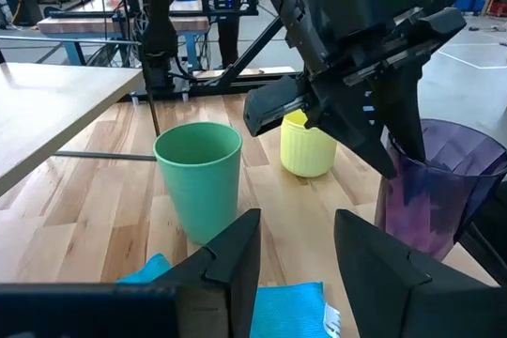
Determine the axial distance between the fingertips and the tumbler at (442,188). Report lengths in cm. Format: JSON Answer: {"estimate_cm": 10.7}
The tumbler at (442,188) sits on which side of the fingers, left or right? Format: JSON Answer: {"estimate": "right"}
